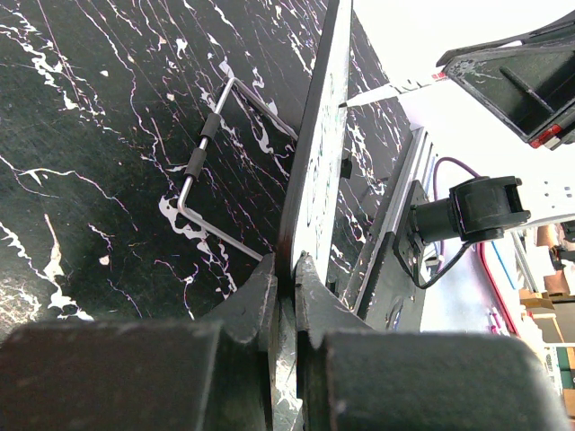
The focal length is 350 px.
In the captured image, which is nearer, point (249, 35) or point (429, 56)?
point (249, 35)

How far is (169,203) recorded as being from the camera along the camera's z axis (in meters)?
0.245

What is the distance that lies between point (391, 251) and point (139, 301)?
0.357 meters

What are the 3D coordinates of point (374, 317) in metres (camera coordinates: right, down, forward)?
(0.101, 0.117, 0.415)

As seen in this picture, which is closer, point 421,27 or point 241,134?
point 241,134

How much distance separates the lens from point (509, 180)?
0.462 metres

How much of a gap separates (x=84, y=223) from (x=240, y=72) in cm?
21.4

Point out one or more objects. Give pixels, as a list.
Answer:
- wire stand [211, 135]

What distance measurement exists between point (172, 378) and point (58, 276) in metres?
0.183

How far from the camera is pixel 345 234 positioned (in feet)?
1.358

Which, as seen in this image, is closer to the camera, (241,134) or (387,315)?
(241,134)

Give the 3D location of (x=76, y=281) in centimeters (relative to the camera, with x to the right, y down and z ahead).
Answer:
(-11.6, 3.4, 18.9)

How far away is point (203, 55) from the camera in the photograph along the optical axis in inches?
12.09

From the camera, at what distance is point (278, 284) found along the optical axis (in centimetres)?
11.7

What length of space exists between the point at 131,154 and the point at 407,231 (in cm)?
41.3

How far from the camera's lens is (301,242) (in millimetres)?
132

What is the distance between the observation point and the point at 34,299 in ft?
0.568

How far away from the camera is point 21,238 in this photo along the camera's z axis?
0.175 m
